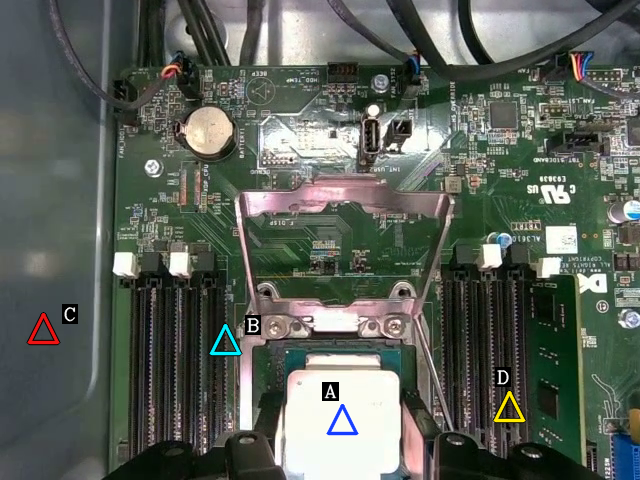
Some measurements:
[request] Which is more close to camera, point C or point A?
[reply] In this photo, of point C and point A, the one closer to the camera is point C.
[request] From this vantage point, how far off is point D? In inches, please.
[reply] The distance between the lens and point D is 6.1 inches.
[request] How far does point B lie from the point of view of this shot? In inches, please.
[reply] The depth of point B is 6.2 inches.
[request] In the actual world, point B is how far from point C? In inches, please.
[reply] The 3D distance between point B and point C comes to 2.4 inches.
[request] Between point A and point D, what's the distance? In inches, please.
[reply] distance from point A to point D is roughly 2.6 inches
